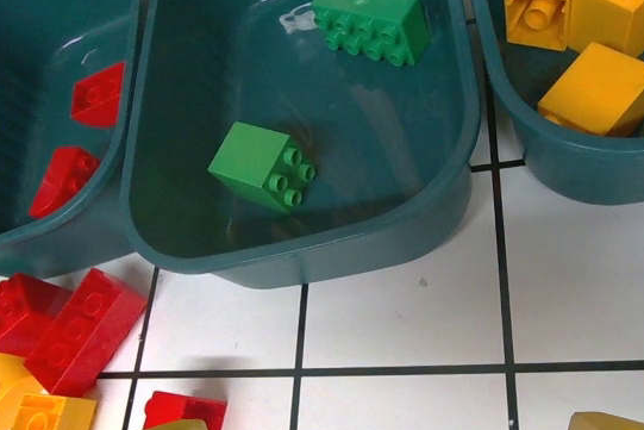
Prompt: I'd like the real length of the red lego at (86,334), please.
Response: 6.7cm.

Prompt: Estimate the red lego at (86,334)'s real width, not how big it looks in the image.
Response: 3.8cm.

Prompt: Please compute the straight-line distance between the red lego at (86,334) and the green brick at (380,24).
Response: 23.3cm.

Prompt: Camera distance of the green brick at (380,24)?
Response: 25.3cm.

